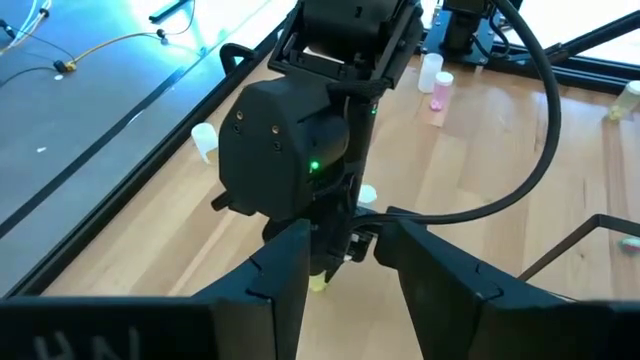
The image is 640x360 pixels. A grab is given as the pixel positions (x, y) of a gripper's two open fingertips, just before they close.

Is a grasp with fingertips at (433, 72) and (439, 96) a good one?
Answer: No

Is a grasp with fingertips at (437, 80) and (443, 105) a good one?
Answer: Yes

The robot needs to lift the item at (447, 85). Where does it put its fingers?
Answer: [[426, 89], [454, 95]]

